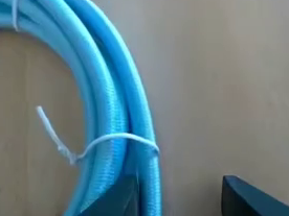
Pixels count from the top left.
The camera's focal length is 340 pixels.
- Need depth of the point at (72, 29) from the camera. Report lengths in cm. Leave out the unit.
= 11.2
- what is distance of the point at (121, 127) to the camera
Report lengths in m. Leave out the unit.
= 0.104
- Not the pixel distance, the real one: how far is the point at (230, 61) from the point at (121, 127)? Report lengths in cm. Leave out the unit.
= 4.3
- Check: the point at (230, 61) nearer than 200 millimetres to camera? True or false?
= true
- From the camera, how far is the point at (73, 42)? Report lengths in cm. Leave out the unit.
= 11.2
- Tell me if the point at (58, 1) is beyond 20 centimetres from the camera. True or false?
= false
